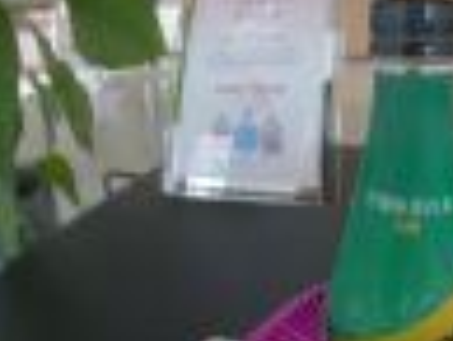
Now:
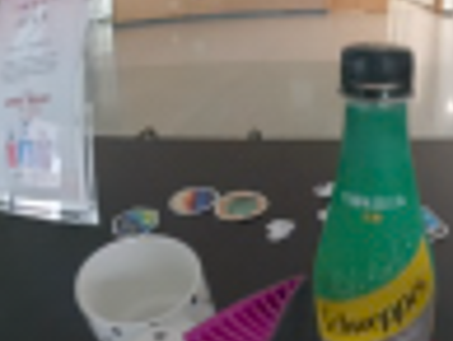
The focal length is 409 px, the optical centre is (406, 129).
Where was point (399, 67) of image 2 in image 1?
moved
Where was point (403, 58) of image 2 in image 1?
moved
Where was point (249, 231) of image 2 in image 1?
out of view
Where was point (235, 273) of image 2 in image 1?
out of view
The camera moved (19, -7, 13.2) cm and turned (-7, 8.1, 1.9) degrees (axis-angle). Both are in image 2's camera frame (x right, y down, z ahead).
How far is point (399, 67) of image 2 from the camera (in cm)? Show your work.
In image 1: it moved, so can't triangulate
Depth: about 15.8 cm
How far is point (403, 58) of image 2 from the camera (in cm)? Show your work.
In image 1: it moved, so can't triangulate
Depth: about 16.0 cm
